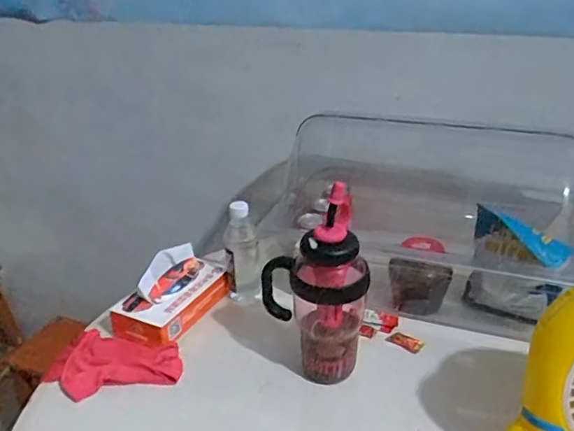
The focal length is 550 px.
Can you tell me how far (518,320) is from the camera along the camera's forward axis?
0.910 metres

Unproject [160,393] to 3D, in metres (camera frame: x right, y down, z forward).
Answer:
(-0.183, 0.257, 0.790)

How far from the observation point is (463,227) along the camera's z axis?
1136 mm

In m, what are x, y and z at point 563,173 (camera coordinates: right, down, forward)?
(0.502, -0.077, 0.993)

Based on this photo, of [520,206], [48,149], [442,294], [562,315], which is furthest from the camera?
[48,149]

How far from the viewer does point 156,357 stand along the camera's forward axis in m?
0.841

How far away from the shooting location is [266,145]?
50.51 inches

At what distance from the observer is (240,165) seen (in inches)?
52.84

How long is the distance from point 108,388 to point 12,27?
3.239ft

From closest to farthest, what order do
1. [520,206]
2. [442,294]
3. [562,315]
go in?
1. [562,315]
2. [442,294]
3. [520,206]

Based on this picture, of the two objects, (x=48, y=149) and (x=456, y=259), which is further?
(x=48, y=149)

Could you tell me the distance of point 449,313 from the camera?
94.3 cm

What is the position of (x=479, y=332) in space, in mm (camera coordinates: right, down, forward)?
(315, 192, 894)

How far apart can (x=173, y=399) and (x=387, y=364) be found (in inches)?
12.75

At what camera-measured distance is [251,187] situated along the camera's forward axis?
1378mm

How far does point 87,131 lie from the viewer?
137.5cm

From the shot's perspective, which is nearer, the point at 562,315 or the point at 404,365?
the point at 562,315

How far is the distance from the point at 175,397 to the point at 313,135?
53.6 cm

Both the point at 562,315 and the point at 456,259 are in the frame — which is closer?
the point at 562,315

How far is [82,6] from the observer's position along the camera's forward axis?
126.2cm

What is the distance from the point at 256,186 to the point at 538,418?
0.897 meters

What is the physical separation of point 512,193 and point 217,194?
701mm

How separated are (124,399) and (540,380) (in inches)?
21.59
